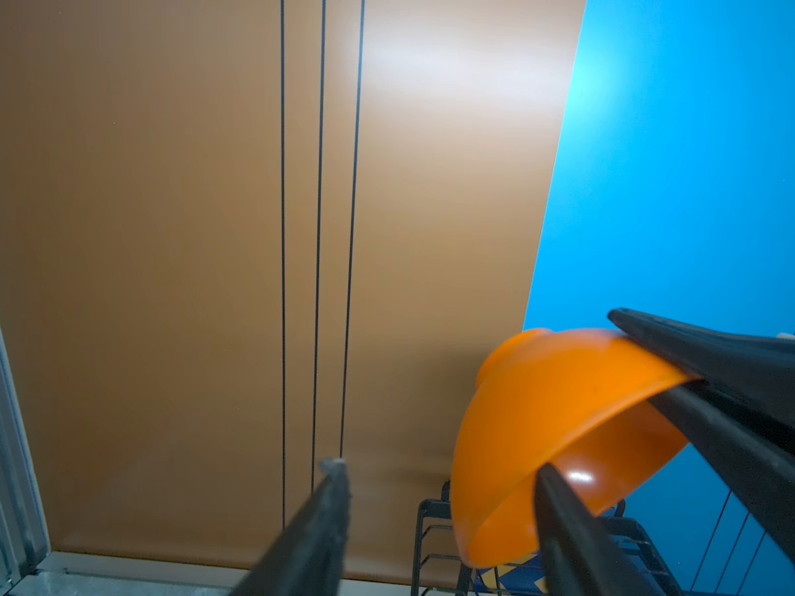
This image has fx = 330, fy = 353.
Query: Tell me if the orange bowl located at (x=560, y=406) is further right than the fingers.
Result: yes
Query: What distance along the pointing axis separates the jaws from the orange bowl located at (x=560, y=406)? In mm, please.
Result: Estimated 8 millimetres.
